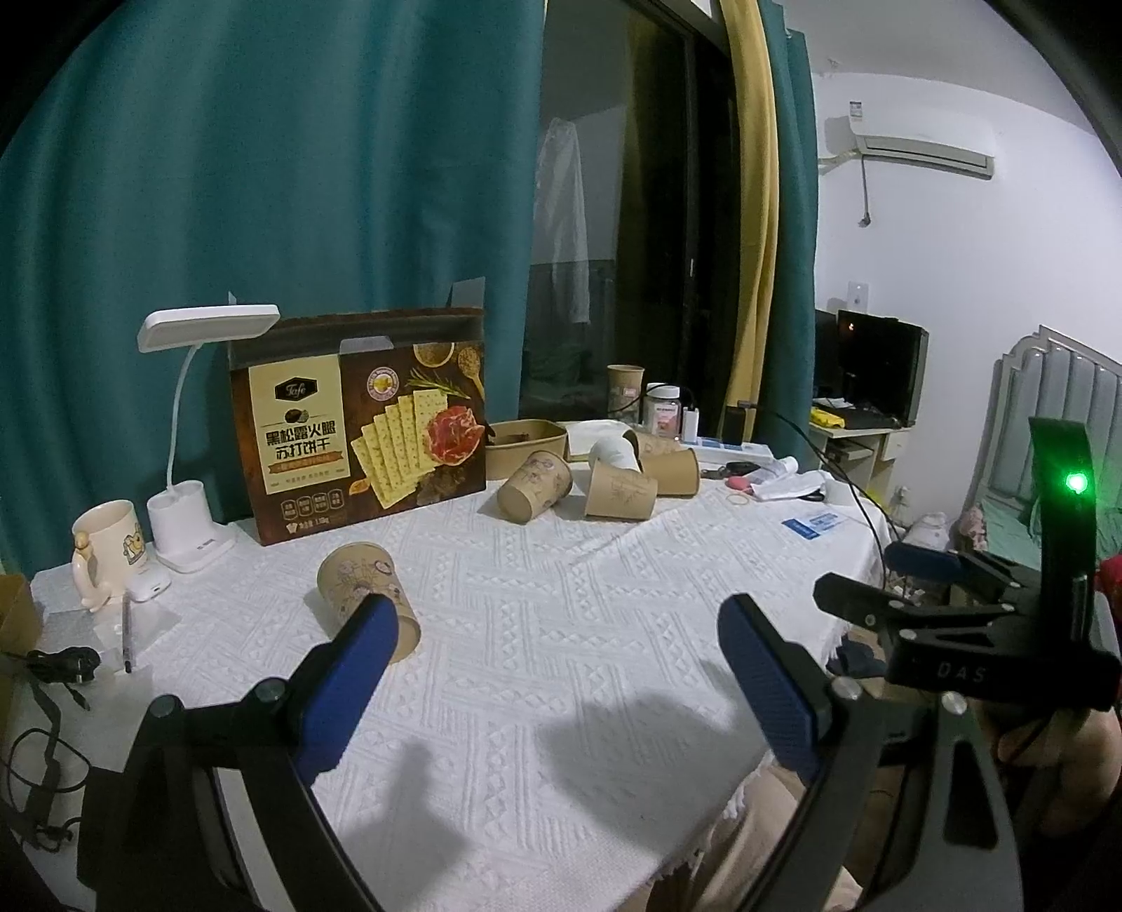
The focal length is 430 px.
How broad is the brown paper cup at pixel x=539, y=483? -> About 5.9cm, judging by the image.
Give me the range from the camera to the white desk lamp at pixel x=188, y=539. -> It's 37.1cm away.
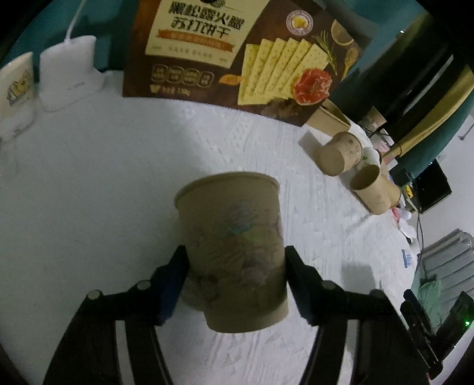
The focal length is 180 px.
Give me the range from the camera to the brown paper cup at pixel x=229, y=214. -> It's 8.7cm away.
